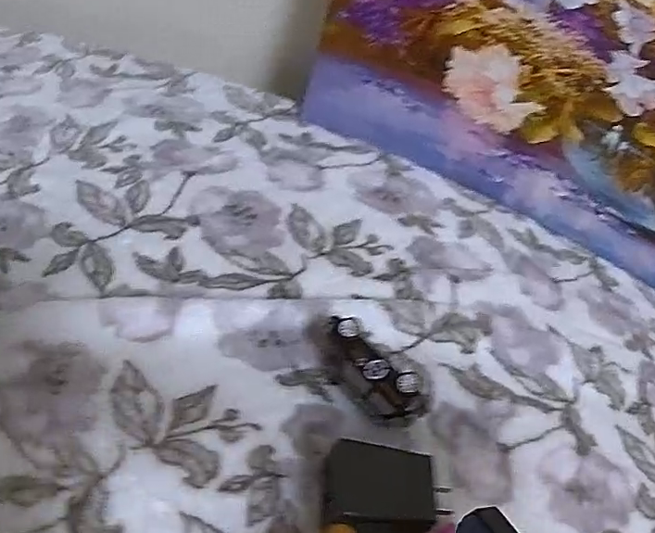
Camera-to-surface at 632,408 range? I need it in millimetres. Number only.
Answer:
366
Camera-to-surface at 62,35 range? I need it in millimetres. Number only.
Answer:
568
Camera-to-surface at 257,75 range? I need it in millimetres. Number only.
Answer:
556
Camera-to-surface at 144,13 range? I need it in millimetres. Number only.
Answer:
548
Camera-to-surface at 102,254 range? I need it in millimetres. Number only.
Answer:
340
Camera-to-surface at 289,313 range? I need it in millimetres. Number only.
Answer:
330
I'd like the distance from the camera to the surface at 623,163. I need it in millimetres. Number only.
Answer:
447
